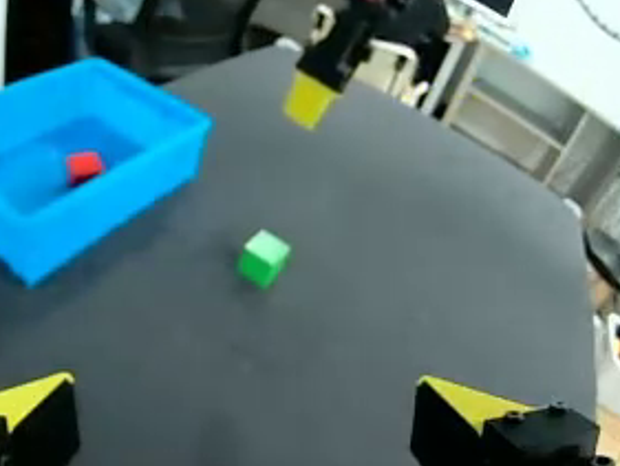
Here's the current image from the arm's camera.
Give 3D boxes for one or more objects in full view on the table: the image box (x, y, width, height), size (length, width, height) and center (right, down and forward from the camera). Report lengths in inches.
green cube: [238, 230, 53, 59]; [1.4, 1.2, 1.1]; [-1.5, 1.0, 15.8] in

